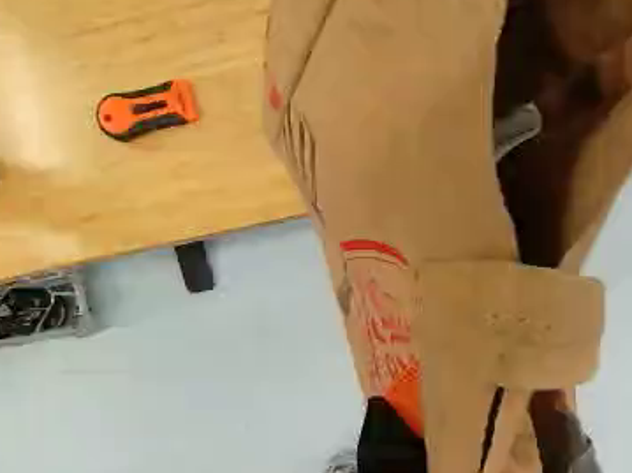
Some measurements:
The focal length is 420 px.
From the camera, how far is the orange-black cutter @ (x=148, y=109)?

Depth: 0.545 m.

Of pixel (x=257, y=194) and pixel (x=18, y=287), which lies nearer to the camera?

Pixel (x=257, y=194), by the look of it.

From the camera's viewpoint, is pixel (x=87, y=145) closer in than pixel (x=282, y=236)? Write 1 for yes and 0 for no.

1

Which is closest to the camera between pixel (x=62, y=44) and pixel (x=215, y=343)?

Closer: pixel (x=62, y=44)

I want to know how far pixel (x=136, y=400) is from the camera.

1.310 m.

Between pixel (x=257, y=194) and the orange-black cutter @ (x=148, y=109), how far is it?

Roughly 0.143 m in a straight line.

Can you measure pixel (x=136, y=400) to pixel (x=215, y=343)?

Somewhere around 0.288 m.

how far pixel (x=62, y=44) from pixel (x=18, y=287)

The distance is about 0.792 m.

